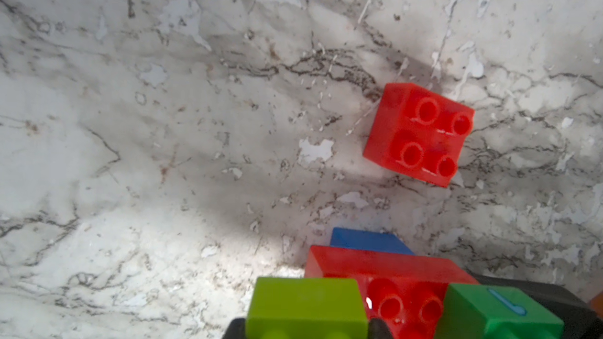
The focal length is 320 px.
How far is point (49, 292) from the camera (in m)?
0.124
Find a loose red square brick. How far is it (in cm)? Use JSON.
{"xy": [418, 133], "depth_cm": 12.4}
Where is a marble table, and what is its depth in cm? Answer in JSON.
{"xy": [86, 56], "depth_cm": 11.3}
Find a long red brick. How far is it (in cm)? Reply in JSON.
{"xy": [378, 275], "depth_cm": 10.9}
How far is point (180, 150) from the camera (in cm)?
12.6
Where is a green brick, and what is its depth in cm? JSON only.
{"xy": [492, 324], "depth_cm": 9.7}
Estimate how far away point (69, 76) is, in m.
0.113
